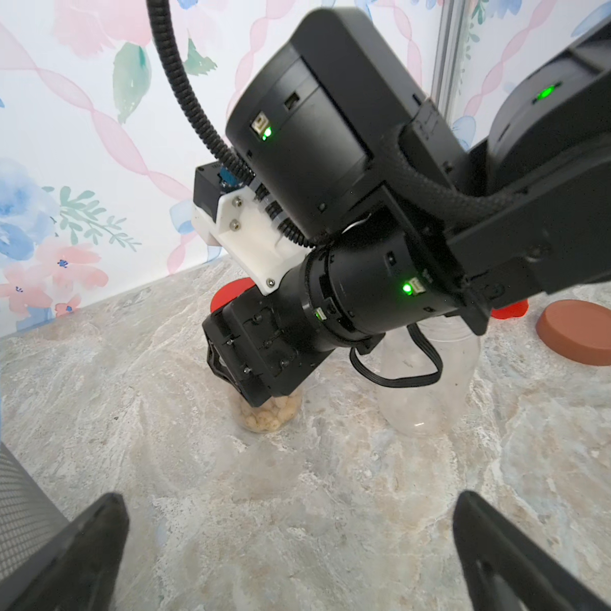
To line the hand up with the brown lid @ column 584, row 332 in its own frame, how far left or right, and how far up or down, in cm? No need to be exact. right: 31 cm, down: 9 cm
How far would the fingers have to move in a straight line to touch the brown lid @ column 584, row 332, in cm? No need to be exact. ~41 cm
